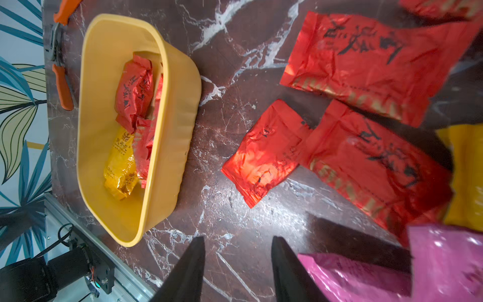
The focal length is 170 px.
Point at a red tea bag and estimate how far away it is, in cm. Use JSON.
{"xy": [134, 88], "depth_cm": 22.5}
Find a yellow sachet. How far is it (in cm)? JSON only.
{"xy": [119, 170], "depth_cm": 24.6}
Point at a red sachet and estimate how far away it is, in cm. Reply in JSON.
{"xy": [262, 162], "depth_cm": 16.0}
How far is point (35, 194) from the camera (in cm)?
53.2
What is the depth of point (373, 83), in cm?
11.2
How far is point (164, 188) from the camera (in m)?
0.204
